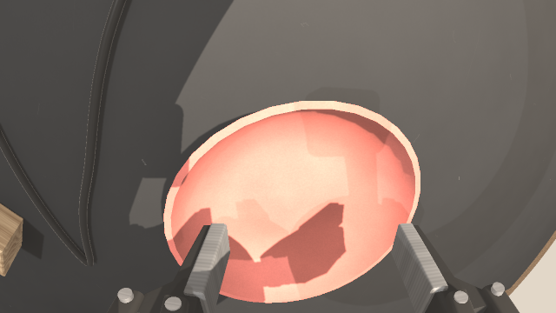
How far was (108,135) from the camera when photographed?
0.366 feet

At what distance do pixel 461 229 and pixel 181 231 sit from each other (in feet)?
0.742

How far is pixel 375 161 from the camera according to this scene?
130 millimetres

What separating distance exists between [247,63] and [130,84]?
0.050 meters

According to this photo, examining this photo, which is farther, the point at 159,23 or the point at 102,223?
the point at 102,223

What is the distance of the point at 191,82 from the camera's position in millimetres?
108

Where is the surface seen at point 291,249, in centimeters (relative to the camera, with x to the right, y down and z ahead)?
(0.8, 5.5, 15.9)

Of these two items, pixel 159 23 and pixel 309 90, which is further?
pixel 309 90

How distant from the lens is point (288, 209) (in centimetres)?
14.6

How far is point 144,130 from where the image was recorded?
0.114m

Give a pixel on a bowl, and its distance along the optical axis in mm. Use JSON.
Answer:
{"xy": [296, 197], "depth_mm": 143}

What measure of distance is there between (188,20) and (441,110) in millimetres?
137

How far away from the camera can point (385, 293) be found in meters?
0.229

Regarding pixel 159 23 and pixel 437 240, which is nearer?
pixel 159 23

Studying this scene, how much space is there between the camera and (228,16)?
0.098 metres

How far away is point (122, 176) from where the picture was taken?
123mm

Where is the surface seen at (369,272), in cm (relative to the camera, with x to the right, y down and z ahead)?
(7.4, 9.3, 20.2)

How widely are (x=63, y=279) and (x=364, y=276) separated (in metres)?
0.240
